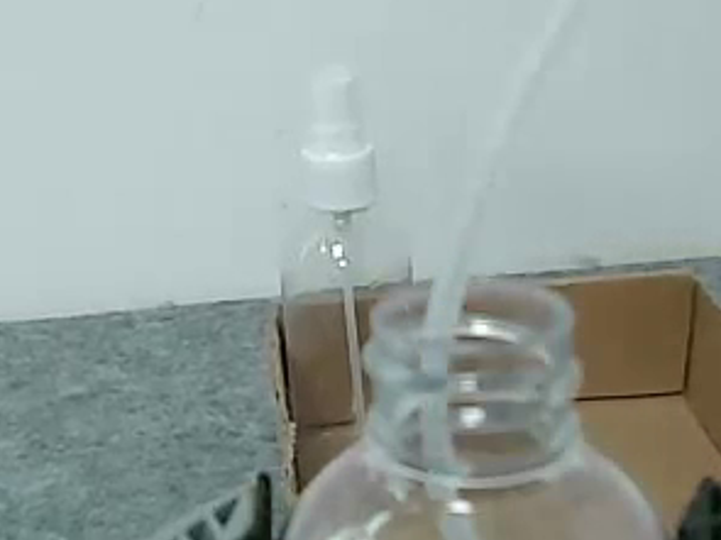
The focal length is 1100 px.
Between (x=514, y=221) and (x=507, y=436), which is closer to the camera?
(x=507, y=436)

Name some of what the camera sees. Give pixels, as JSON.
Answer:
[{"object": "tube", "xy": [453, 272]}]

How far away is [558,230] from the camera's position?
1.984 ft

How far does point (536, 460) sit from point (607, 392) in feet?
1.29

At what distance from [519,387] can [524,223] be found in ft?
1.62

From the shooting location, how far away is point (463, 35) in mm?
550

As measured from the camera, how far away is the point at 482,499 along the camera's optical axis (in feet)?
0.38

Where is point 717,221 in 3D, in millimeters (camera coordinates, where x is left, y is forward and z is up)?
(-199, 612, 27)

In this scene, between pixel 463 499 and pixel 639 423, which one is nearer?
pixel 463 499

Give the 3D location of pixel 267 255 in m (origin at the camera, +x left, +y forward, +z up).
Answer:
(0.051, 0.603, 0.008)

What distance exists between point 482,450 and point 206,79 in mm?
461

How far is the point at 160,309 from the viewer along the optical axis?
589mm

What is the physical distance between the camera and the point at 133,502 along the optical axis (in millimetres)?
453

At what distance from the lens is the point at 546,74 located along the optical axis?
1.845ft

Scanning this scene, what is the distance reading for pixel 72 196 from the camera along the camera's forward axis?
1.876 feet

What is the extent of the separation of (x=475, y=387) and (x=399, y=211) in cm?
48.0

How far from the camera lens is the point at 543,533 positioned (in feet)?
0.37
